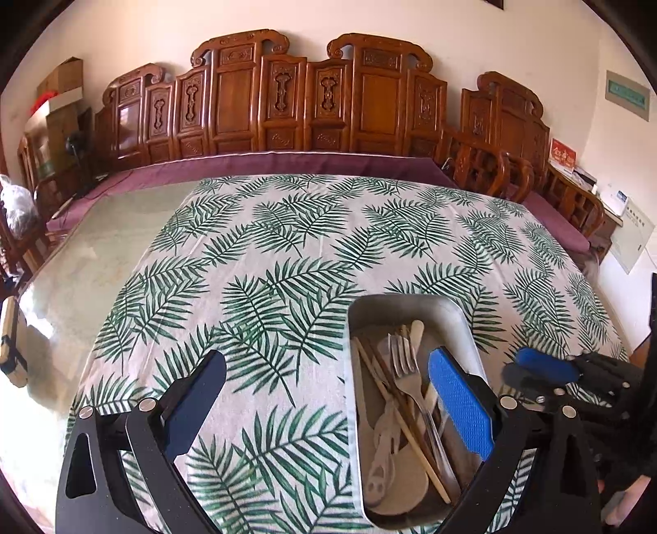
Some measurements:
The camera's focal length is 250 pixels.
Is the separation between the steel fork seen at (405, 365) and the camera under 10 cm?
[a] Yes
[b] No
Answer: [b] No
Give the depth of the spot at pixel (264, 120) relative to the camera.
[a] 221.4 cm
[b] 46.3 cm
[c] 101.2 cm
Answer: [c] 101.2 cm
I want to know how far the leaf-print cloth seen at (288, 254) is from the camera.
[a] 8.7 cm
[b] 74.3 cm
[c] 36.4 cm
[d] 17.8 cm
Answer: [c] 36.4 cm
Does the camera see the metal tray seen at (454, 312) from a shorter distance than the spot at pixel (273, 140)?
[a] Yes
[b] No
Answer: [a] Yes
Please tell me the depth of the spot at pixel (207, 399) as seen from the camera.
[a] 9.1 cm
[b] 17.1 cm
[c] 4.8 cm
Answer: [a] 9.1 cm
